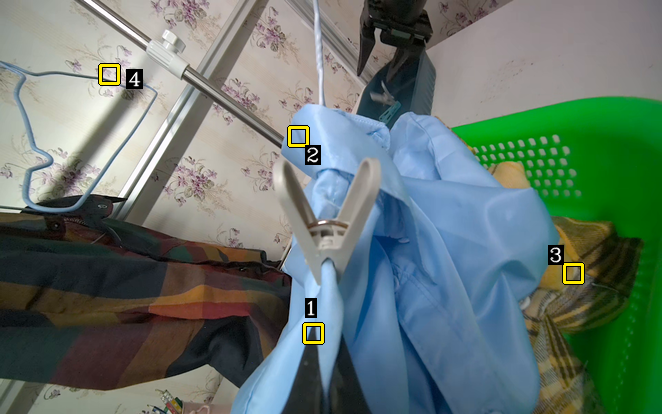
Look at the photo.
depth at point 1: 0.084 metres
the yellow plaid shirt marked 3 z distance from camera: 0.172 metres
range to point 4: 0.506 metres
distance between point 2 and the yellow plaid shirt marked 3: 0.219 metres
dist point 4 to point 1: 0.702 metres
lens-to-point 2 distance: 0.136 metres
